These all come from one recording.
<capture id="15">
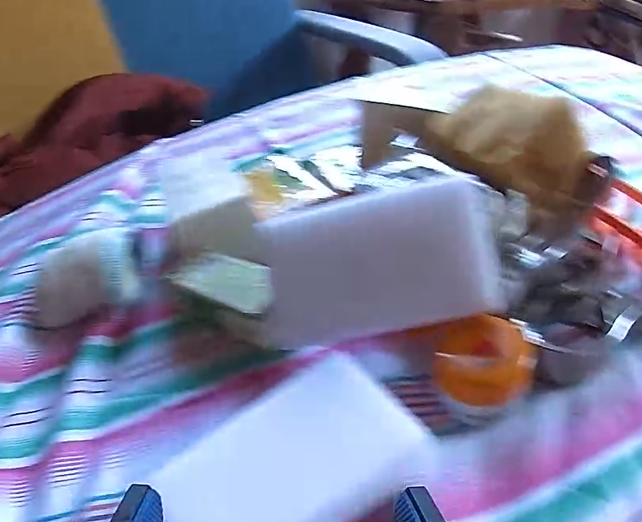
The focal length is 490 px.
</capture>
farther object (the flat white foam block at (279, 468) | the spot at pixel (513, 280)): The spot at pixel (513, 280)
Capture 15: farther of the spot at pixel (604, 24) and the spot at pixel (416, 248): The spot at pixel (604, 24)
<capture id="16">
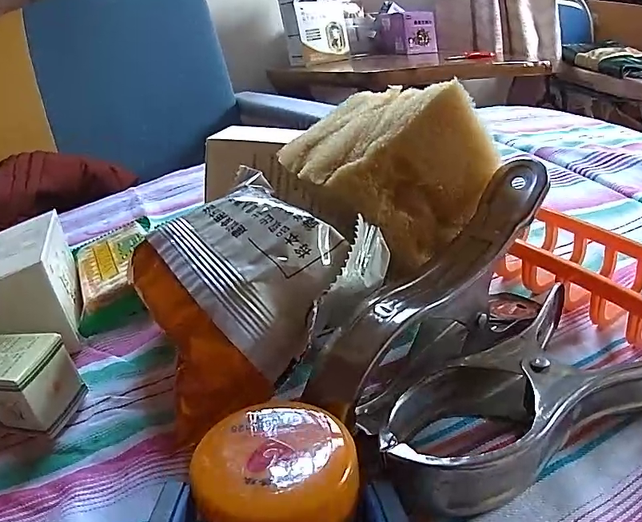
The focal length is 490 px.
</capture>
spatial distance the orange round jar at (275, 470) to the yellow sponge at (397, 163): 0.10 m
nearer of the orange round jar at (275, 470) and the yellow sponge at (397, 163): The orange round jar
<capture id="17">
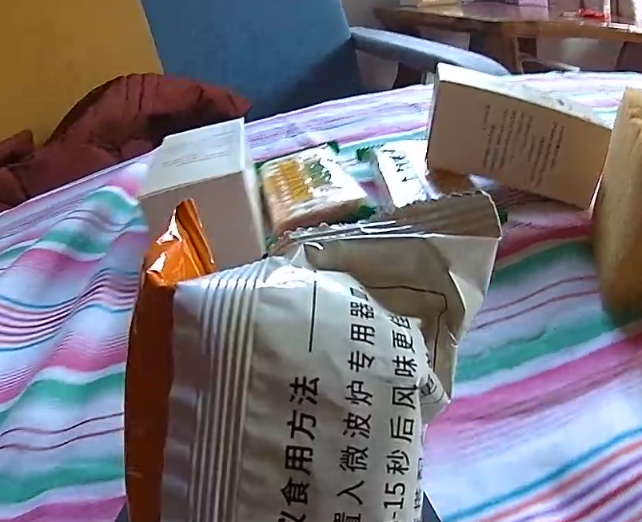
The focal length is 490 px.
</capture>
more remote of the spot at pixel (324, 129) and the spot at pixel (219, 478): The spot at pixel (324, 129)
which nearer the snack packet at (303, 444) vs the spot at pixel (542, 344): The snack packet at (303, 444)
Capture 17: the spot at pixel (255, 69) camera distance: 0.88 m
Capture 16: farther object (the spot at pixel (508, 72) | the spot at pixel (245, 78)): The spot at pixel (245, 78)
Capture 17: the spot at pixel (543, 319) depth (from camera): 0.17 m
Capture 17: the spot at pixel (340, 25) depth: 0.90 m
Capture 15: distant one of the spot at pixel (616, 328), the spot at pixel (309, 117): The spot at pixel (309, 117)
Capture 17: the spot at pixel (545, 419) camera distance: 0.13 m
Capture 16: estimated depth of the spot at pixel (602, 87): 1.30 m
